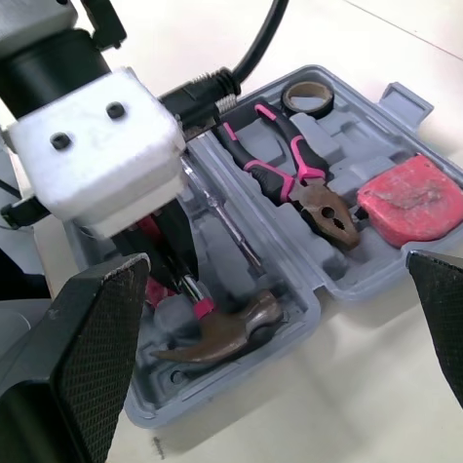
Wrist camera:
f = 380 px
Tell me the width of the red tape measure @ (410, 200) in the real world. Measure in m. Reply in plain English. The real width of the red tape measure @ (410, 200) is roughly 0.058 m.
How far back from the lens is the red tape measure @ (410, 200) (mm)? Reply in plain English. In this image, the depth of the red tape measure @ (410, 200) is roughly 235 mm.
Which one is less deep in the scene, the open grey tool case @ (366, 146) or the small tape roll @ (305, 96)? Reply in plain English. Between the small tape roll @ (305, 96) and the open grey tool case @ (366, 146), the nearer to the camera turns out to be the open grey tool case.
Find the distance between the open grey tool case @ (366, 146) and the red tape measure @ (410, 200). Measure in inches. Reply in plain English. The 3D distance between the open grey tool case @ (366, 146) and the red tape measure @ (410, 200) comes to 2.6 in.
